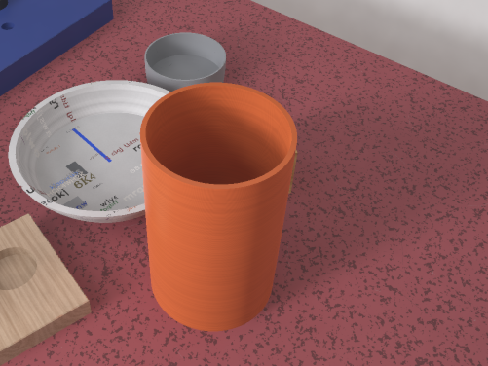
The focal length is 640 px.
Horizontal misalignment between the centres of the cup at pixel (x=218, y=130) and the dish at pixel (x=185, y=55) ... 18.1 cm
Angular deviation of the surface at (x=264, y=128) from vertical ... 0 degrees
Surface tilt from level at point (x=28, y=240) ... 0 degrees
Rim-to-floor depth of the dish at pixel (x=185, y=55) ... 2.0 cm
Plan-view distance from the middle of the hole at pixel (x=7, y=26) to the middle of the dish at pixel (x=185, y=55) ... 14.7 cm
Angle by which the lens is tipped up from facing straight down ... 43 degrees
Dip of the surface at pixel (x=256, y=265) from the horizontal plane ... 90 degrees
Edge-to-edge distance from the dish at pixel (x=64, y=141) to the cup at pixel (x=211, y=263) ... 1.0 cm
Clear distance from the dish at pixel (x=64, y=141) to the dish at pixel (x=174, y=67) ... 1.3 cm
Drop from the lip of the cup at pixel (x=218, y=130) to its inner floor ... 10.7 cm
